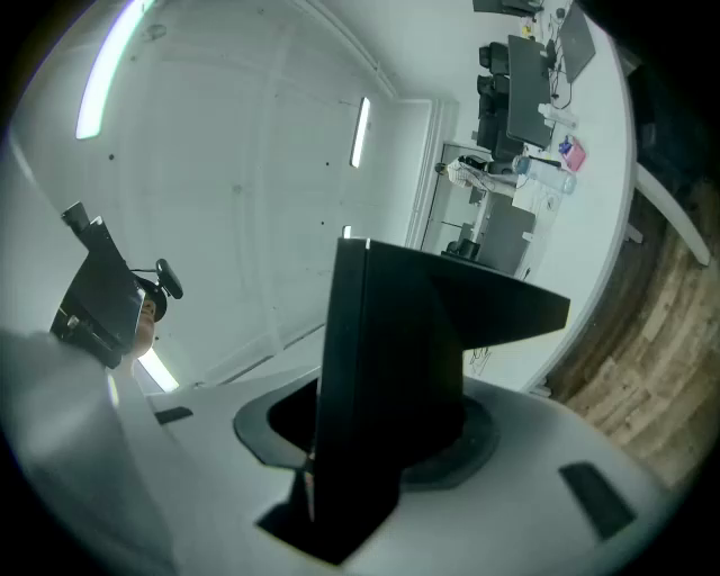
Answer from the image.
**How far back from the lens is point 390,218? A rough figure will do.**
approximately 3.9 meters

**Find the distance between point 285,359 and the camera. A rough figure will do.**
approximately 3.1 meters

**Please tell me the depth of point 416,140 as seen from the camera. A rough figure will do.**
approximately 2.9 meters

**what depth is point 237,344 at
A rough figure will do.**
approximately 2.4 meters

**What's the camera depth reading for point 250,291? A rough figure will do.**
approximately 2.4 meters

**Find the distance between point 282,178 and the camera. A rough figure will do.**
approximately 2.1 meters

